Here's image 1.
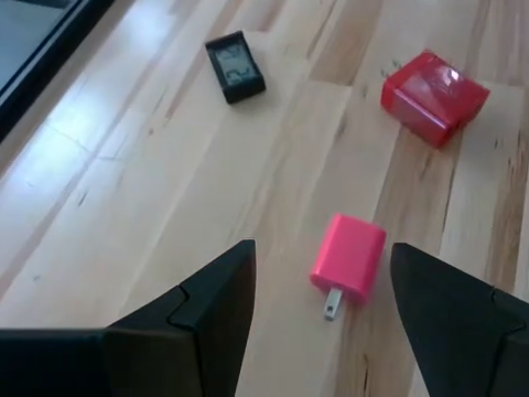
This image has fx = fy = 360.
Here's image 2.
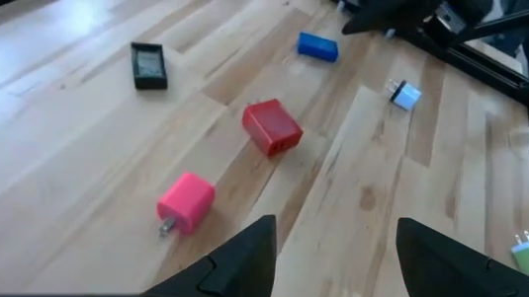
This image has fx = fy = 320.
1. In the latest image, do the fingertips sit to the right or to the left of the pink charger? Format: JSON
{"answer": "right"}
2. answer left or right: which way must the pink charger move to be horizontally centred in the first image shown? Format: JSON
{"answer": "left"}
